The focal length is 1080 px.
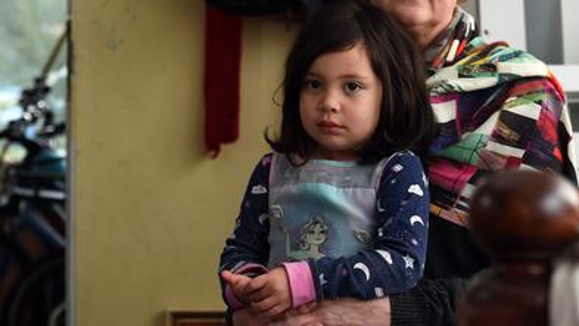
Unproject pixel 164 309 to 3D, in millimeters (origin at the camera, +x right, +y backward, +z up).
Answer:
(-333, -2904, -388)

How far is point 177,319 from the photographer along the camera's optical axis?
114 inches

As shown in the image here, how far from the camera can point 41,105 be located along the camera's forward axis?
173 inches

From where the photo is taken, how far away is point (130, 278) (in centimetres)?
290

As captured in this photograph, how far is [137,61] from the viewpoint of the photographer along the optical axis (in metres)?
2.87

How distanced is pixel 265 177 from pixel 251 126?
4.05 ft

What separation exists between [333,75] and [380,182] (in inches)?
6.6

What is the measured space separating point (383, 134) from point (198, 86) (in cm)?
136

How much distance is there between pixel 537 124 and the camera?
5.66 feet

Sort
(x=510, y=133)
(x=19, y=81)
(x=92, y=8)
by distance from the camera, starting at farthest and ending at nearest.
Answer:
(x=19, y=81), (x=92, y=8), (x=510, y=133)

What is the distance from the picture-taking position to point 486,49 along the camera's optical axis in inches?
71.5

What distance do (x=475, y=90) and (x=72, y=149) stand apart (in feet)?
4.67

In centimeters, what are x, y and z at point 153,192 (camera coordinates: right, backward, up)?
(-36, -290, -8)

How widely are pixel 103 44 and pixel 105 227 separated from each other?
48 centimetres

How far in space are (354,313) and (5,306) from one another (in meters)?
2.89

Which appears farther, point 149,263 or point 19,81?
point 19,81

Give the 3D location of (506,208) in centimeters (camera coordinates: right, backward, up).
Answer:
(15, -73, -3)

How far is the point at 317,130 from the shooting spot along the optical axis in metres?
1.56

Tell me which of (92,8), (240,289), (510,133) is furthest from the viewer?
(92,8)

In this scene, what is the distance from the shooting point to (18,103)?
4.32m

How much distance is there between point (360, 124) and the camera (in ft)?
5.09

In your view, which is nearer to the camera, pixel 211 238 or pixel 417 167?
pixel 417 167

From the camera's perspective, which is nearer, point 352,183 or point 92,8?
point 352,183
